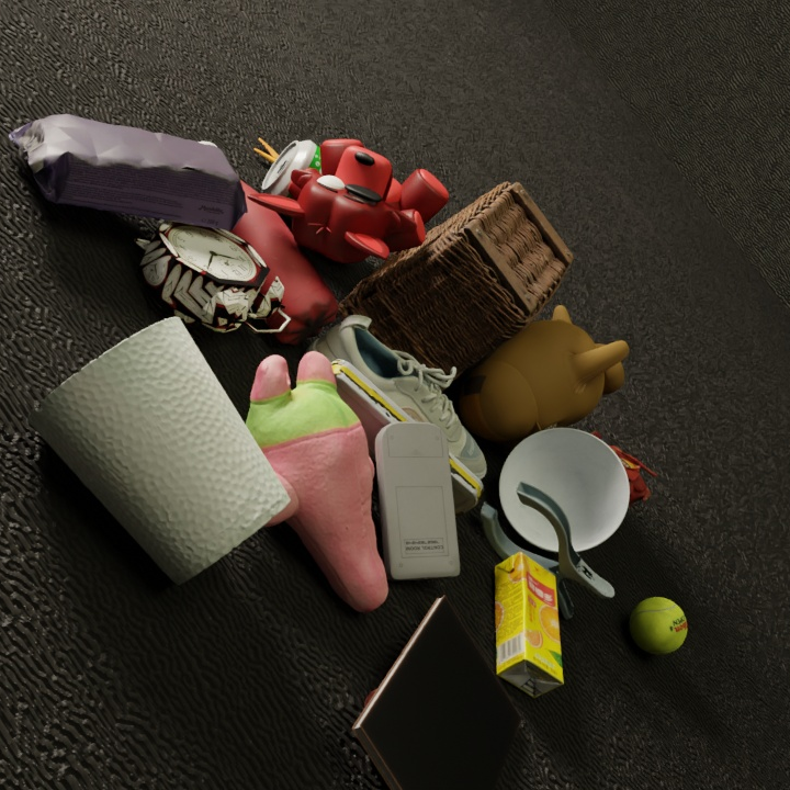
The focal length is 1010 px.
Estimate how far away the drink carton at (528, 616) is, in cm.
101.1
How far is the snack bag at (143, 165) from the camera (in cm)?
93.4
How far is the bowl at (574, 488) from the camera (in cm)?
115.1
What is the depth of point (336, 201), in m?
0.99
